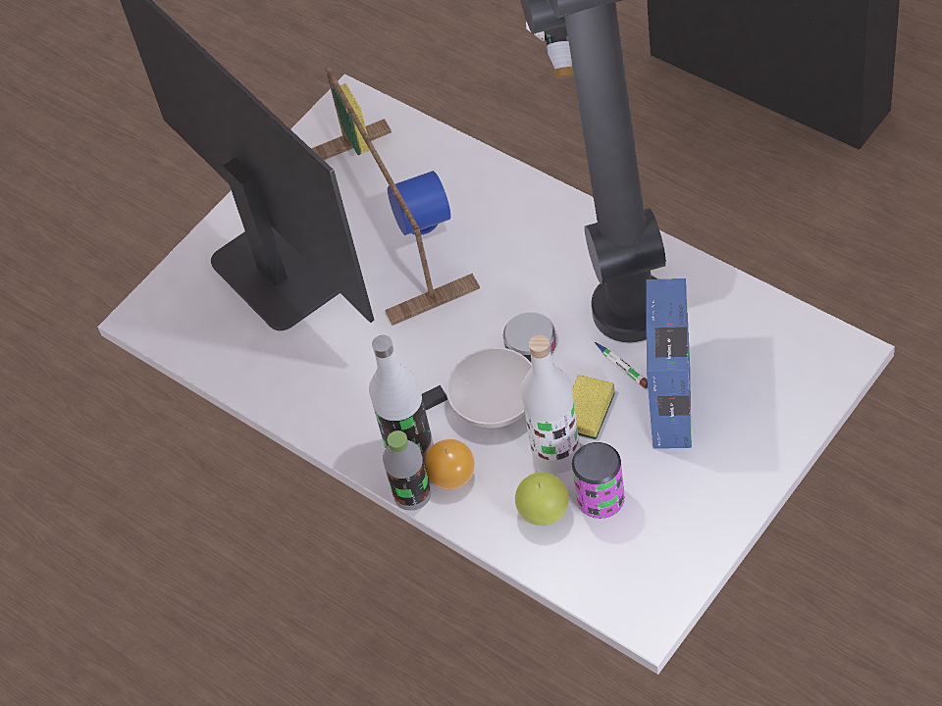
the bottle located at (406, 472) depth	3.02 m.
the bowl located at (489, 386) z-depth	3.22 m.
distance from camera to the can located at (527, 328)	3.24 m.
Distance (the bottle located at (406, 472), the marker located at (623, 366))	0.42 m.
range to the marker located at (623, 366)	3.20 m.
